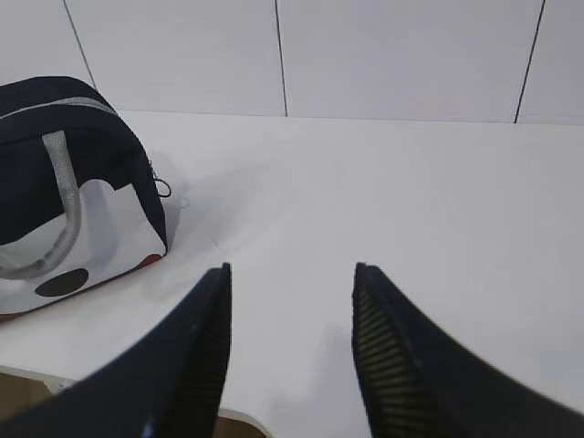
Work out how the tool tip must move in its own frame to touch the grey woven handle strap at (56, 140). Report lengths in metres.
left 0.209 m, then down 0.047 m, then forward 0.306 m
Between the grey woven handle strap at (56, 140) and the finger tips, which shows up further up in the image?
the grey woven handle strap at (56, 140)
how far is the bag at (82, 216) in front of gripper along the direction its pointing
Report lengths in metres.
0.325 m
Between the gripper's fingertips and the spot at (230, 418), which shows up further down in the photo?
the spot at (230, 418)
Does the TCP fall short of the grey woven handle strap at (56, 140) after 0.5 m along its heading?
no
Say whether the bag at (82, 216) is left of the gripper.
yes
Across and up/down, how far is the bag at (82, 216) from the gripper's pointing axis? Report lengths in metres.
left 0.209 m, then down 0.134 m
